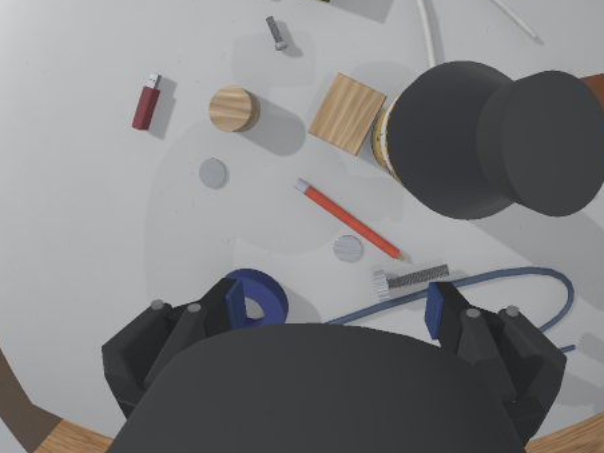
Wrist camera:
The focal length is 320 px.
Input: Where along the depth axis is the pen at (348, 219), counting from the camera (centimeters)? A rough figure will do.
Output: 23 cm.
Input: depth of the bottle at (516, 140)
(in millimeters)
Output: 47 mm.
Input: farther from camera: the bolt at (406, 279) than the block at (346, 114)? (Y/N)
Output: Y.
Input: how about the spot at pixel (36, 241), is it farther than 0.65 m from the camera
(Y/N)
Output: N.
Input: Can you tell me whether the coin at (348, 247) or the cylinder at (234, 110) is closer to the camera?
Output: The cylinder.
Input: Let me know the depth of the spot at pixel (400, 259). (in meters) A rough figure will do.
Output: 0.23 m.
